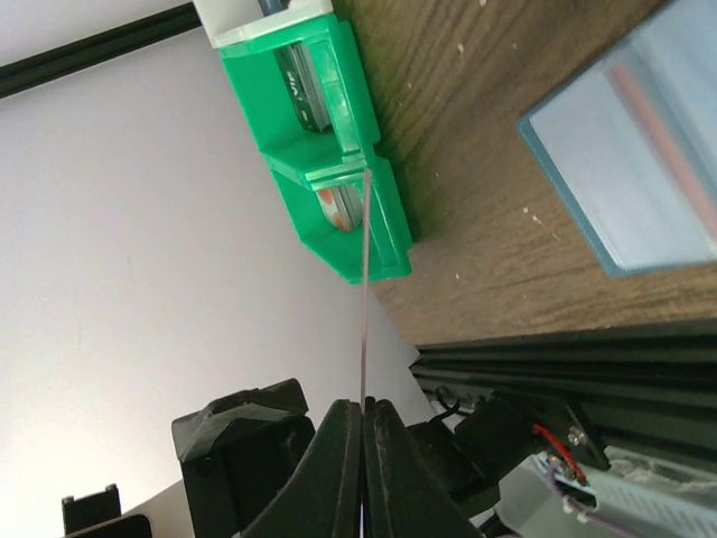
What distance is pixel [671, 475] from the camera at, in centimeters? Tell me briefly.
The depth of pixel [671, 475] is 29.6 centimeters.
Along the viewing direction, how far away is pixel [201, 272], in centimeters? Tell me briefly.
Pixel [201, 272] lies at roughly 70.6 centimeters from the camera.
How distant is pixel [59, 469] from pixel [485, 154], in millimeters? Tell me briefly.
The actual distance between pixel [485, 154] and pixel [59, 469] is close to 701 millimeters.
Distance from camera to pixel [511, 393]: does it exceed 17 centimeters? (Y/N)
Y
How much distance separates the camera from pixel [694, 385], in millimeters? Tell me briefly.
In camera coordinates, pixel [694, 385] has a depth of 243 millimeters.
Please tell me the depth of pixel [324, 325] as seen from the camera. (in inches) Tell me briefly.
In this image, the depth of pixel [324, 325] is roughly 28.7 inches.
